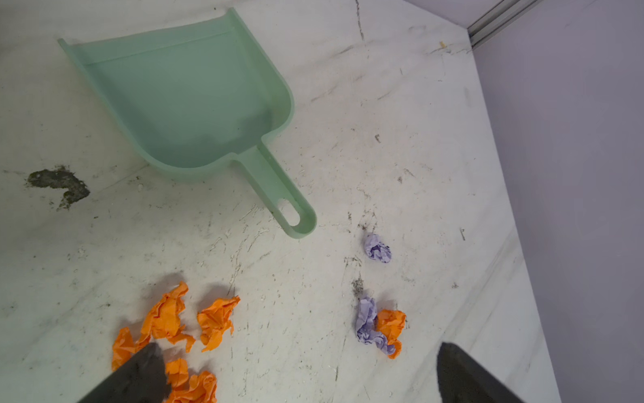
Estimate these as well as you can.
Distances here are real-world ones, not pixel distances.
The vector from the point at [85, 182] to the point at [497, 50] has a length of 0.684 meters.
Of the point at [384, 242] and the point at [77, 155], the one nearer the lens is the point at [77, 155].
The direct distance between the point at [282, 28] and the point at [384, 242] works out to 0.248 meters.
Straight-line distance, the point at [77, 155] to the point at [255, 171]: 0.122 meters.
